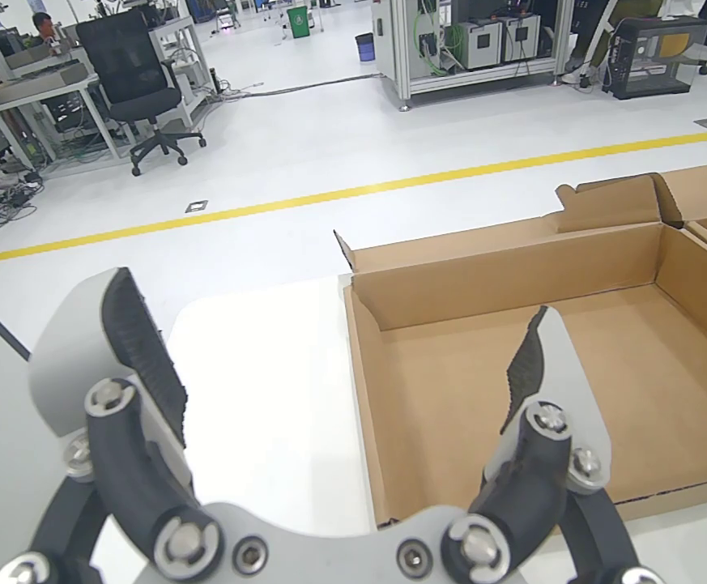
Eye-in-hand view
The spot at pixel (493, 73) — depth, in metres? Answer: 2.8m.
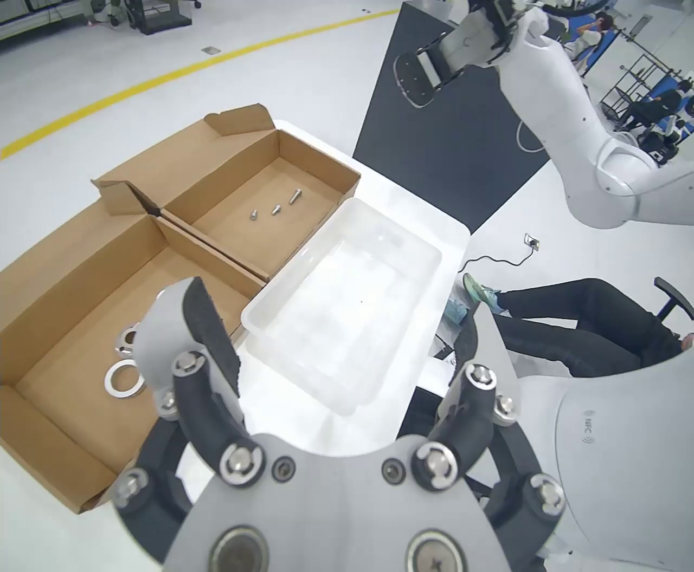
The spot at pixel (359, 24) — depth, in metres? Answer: 3.2m.
